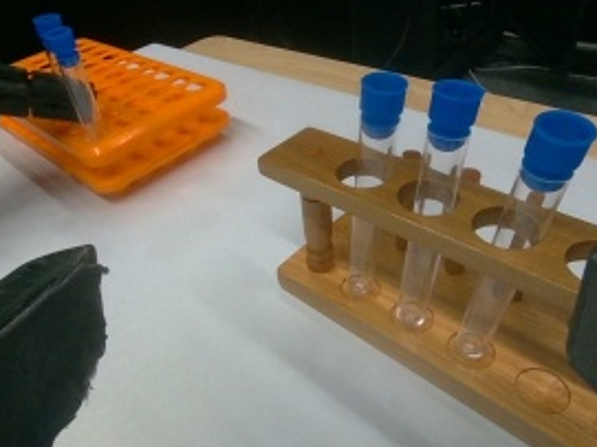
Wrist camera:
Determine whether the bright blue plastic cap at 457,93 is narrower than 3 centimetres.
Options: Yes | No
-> Yes
